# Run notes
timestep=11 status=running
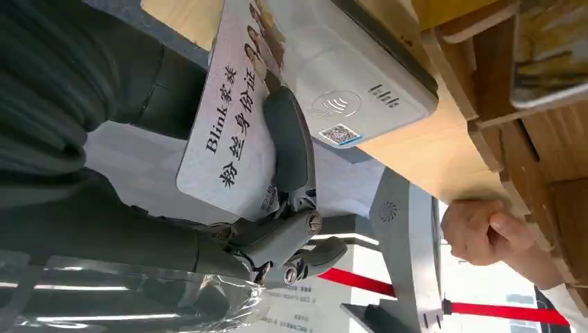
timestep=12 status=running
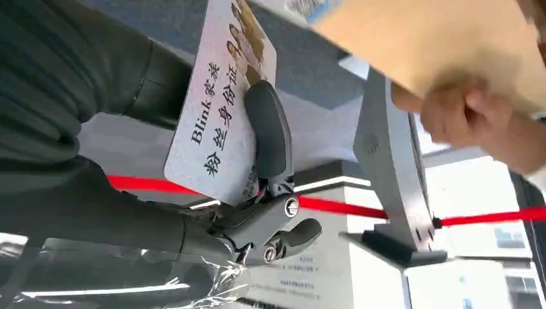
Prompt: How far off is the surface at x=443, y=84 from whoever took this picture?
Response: 35.9 centimeters

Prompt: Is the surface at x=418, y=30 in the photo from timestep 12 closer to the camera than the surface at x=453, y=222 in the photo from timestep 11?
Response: yes

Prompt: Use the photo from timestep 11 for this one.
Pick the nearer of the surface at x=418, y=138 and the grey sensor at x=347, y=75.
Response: the grey sensor at x=347, y=75

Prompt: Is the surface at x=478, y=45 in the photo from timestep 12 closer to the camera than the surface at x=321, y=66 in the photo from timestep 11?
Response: no

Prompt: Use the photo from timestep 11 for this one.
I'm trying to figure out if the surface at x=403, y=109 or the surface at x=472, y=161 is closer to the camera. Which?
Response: the surface at x=403, y=109

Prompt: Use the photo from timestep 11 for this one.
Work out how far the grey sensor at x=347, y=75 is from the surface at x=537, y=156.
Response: 10.5 centimeters

